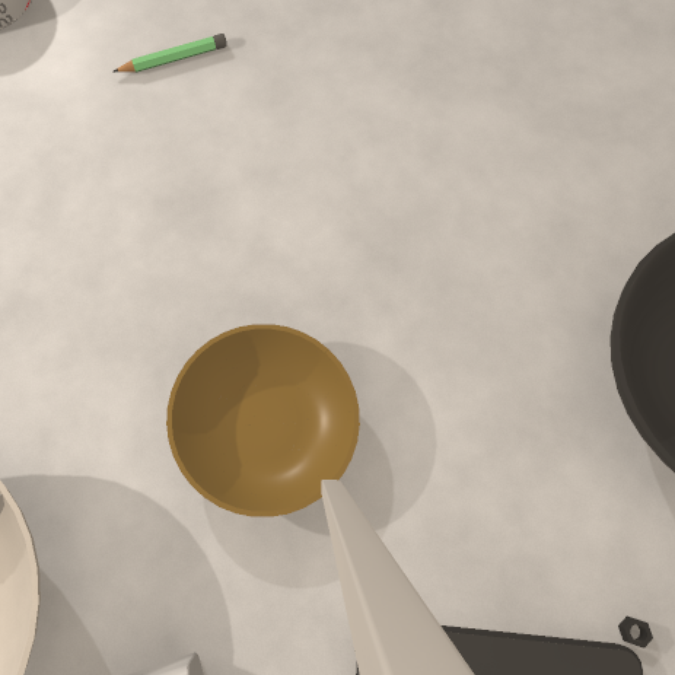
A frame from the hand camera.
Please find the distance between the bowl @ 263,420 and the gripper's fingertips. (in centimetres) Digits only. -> 19.9
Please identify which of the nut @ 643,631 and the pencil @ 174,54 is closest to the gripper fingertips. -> nut
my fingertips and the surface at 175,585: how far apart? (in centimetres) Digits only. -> 20.4
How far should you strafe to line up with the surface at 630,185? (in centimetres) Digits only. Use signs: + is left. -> -28.1
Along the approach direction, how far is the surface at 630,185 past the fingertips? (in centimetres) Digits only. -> 25.6
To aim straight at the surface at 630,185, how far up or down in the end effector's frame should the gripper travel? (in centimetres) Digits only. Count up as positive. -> 6.9
